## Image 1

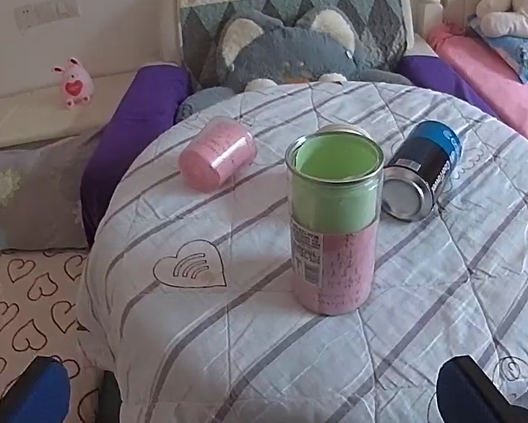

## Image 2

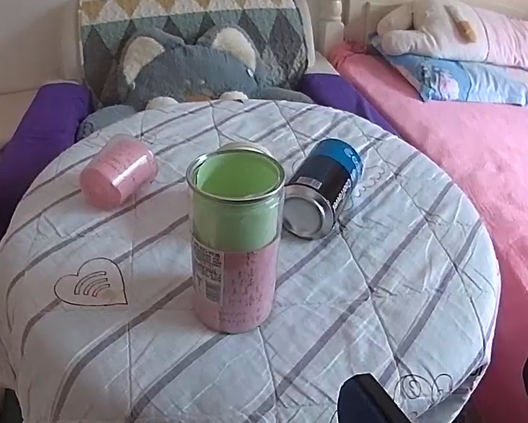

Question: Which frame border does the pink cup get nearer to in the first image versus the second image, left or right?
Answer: right

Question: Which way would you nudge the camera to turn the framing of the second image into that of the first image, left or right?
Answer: left

